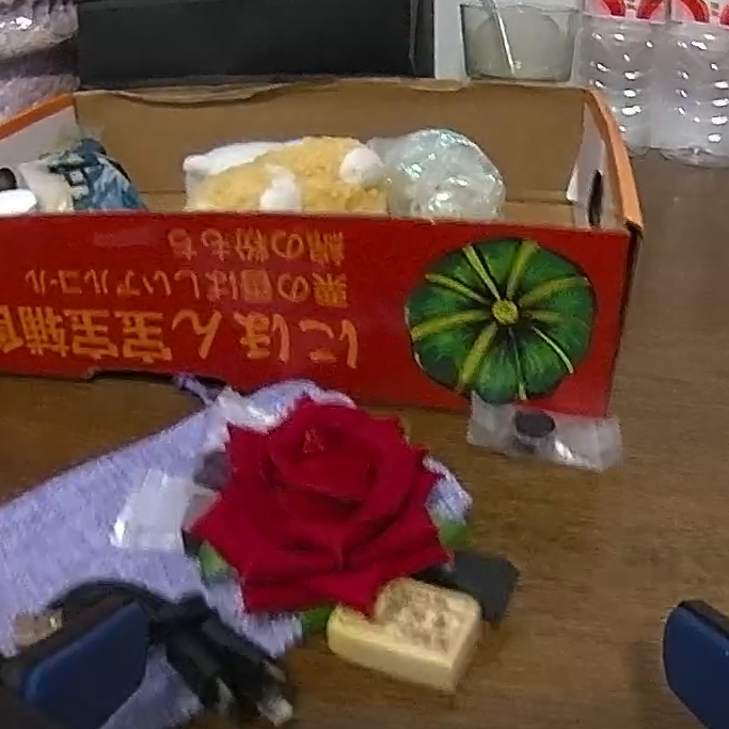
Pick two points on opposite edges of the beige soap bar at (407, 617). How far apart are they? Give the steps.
Actual size ≈ 2.4 cm
Edge pixels: (388, 676), (420, 580)
Apparent size = √((420 - 388)² + (676 - 580)²) = 101 px
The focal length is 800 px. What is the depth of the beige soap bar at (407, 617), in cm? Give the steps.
Distance from the camera = focal length · actual size / apparent size = 800 · 2.4 / 101 = 19.0 cm
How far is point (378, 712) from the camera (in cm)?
17.1
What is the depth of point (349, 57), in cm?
48.7
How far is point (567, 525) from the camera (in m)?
0.222
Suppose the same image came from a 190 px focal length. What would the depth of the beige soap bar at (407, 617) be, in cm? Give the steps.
Distance from the camera = focal length · actual size / apparent size = 190 · 2.4 / 101 = 4.5 cm
